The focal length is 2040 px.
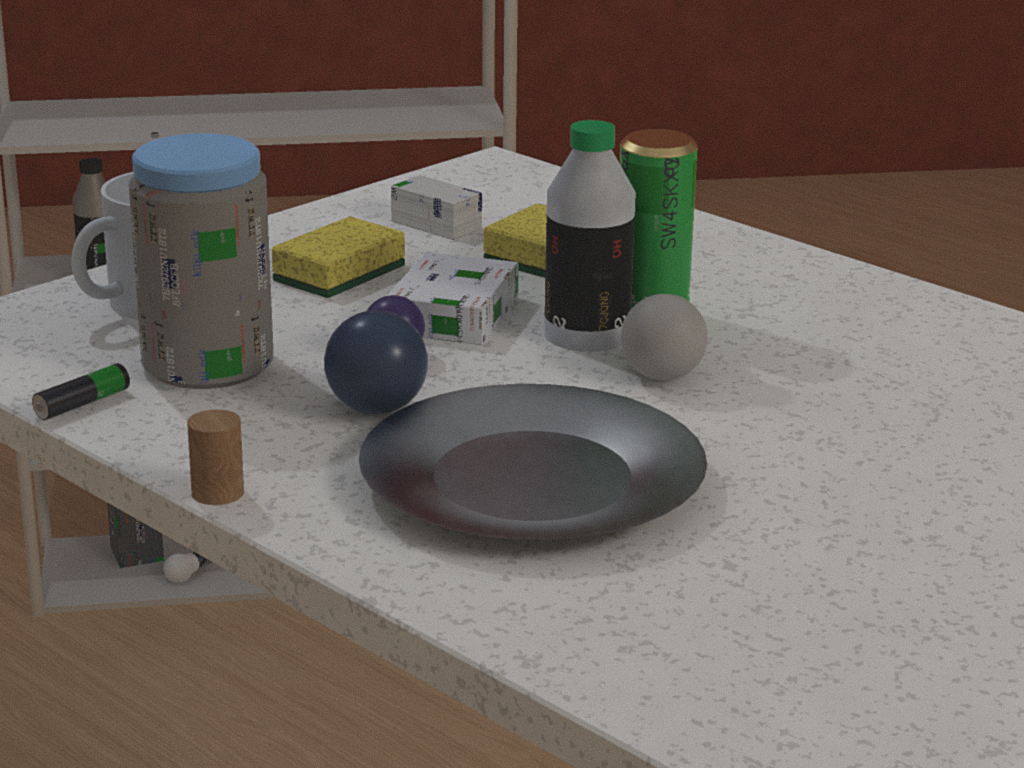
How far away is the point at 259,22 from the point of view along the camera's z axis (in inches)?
169.11

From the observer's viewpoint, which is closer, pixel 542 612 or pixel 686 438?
pixel 542 612

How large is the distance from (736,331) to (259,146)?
10.123ft

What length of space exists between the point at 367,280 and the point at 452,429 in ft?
0.910

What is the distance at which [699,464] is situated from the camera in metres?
1.215

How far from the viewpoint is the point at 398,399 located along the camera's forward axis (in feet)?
4.219

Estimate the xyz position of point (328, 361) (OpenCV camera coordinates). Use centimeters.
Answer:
(-11.6, -1.4, 128.8)

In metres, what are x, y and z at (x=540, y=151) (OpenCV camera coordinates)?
(0.063, -0.514, 4.508)

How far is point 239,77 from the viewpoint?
433.8 centimetres

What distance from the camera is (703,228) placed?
1633mm

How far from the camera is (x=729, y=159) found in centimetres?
458.3

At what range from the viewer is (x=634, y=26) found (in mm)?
4422

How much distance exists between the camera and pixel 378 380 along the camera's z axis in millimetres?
1273

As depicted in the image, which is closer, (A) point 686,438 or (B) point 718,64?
(A) point 686,438

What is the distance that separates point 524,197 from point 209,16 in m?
2.728

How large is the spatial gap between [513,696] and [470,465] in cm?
23.8

